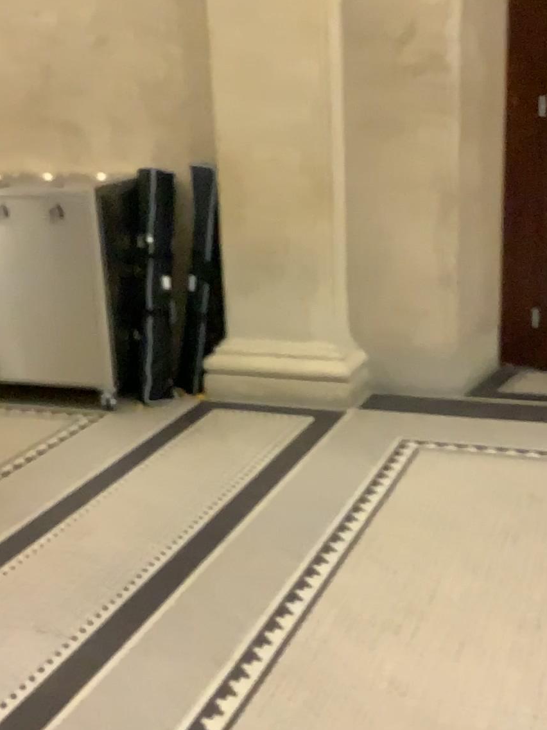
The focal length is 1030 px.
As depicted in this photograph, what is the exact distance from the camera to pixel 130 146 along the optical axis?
16.5 ft

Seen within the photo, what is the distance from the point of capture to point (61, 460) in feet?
13.6

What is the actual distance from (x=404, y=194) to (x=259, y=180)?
0.64 meters

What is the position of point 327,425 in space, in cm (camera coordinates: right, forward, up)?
(23, 439, -26)

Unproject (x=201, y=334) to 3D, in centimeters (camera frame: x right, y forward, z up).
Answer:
(-34, 492, 14)

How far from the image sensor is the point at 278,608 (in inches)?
115

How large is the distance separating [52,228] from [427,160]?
1.69m

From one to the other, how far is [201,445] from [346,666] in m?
1.75

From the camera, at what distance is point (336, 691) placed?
8.25 ft

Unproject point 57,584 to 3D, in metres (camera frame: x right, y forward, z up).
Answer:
(-0.64, 3.11, -0.66)

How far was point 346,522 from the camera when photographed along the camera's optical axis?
3.47 meters

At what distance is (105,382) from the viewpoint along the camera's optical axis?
189 inches

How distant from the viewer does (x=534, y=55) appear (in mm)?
4677

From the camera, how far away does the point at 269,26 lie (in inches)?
172

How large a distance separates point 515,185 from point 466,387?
996 millimetres

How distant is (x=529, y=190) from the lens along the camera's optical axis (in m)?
4.83
